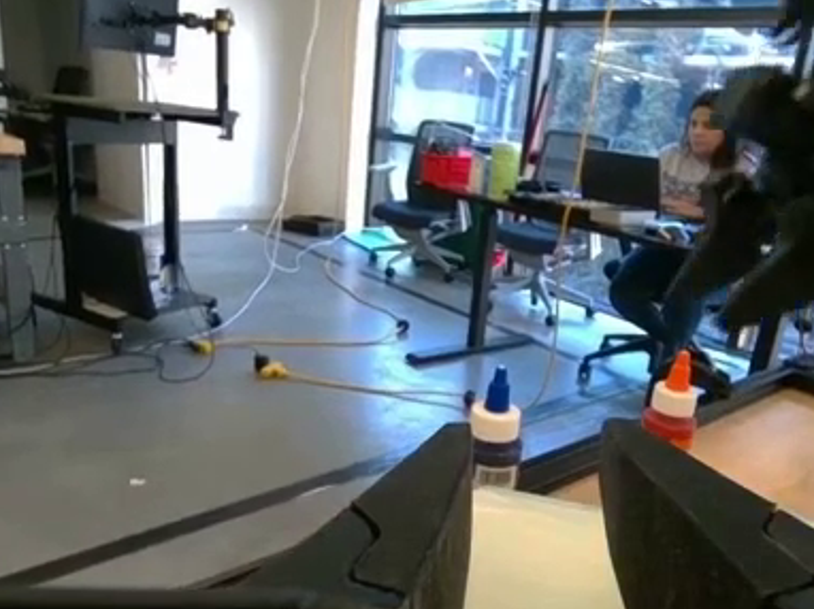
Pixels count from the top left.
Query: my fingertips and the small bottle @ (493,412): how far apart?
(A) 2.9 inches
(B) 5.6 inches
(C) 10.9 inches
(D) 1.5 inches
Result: (C) 10.9 inches
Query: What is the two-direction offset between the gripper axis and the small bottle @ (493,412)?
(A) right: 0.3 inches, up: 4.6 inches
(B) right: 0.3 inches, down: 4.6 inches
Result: (B) right: 0.3 inches, down: 4.6 inches
